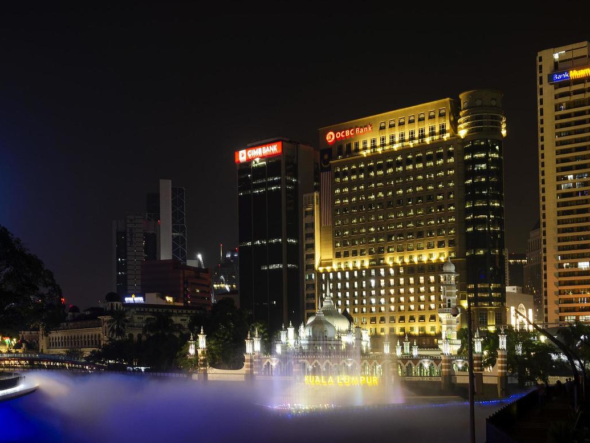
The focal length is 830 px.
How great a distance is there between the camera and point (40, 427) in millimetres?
73573

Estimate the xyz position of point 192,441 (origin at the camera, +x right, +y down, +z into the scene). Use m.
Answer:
(-8.78, 18.74, 70.17)

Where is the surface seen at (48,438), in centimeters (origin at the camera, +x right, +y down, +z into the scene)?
(-2042, 1790, 6722)

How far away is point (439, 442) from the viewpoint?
62.5 meters

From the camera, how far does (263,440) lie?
233ft

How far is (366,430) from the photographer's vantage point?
75410 mm

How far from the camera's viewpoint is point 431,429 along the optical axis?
72.0 m

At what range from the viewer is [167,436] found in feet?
239

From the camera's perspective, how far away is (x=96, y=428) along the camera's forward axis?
254 ft

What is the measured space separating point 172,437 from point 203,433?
403 centimetres

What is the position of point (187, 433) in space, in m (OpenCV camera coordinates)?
(-9.94, 19.51, 75.61)

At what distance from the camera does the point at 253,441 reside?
2768 inches

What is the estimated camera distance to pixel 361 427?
77960 mm
